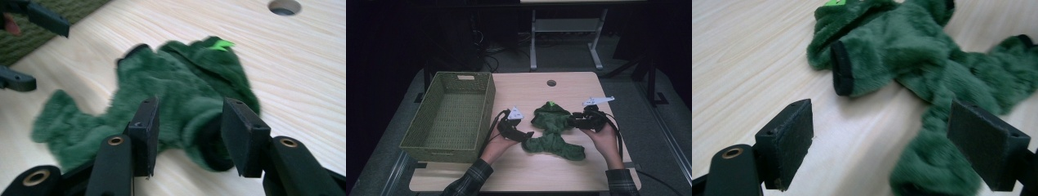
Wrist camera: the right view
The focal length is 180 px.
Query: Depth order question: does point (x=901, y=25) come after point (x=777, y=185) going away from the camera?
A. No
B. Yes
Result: B
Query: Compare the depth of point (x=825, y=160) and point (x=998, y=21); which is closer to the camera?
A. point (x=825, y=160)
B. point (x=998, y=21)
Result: A
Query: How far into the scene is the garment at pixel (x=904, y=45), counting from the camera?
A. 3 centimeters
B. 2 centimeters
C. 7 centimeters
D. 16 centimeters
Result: D
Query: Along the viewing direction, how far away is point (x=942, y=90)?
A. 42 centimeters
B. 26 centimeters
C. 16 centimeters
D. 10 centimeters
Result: C
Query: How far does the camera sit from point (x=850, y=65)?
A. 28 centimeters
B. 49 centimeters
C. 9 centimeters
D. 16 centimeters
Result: D
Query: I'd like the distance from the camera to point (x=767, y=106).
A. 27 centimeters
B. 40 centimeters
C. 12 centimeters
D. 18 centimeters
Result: D
